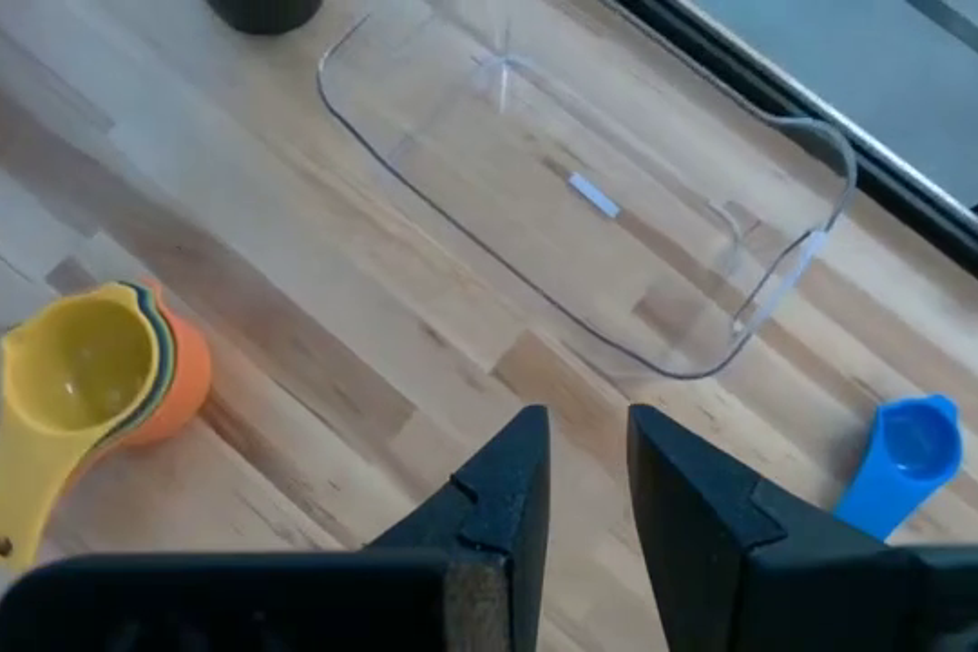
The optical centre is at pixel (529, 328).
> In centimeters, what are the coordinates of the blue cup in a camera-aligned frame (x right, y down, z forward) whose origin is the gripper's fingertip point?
[21.8, 6.5, 25.9]
